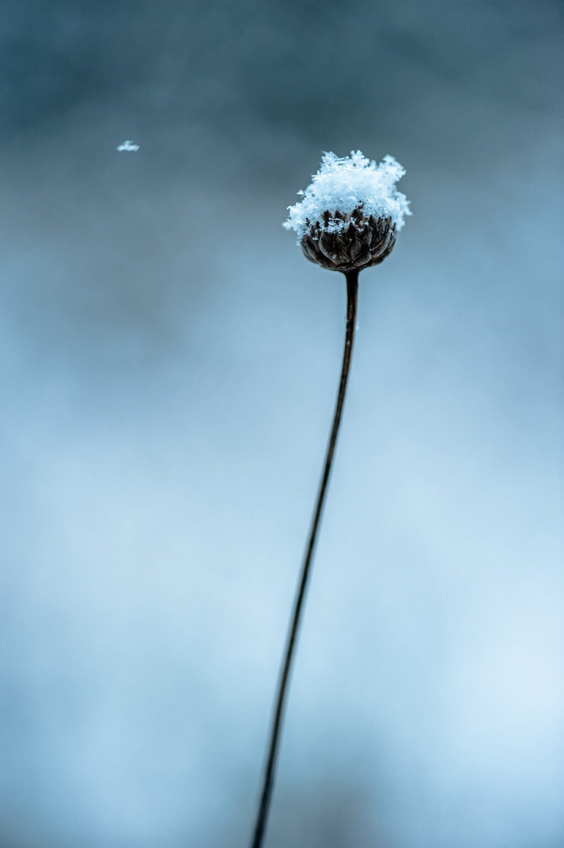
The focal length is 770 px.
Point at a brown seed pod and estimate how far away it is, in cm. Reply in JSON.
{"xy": [349, 240], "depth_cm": 10.5}
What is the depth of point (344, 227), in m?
0.11
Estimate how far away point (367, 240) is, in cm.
10.7
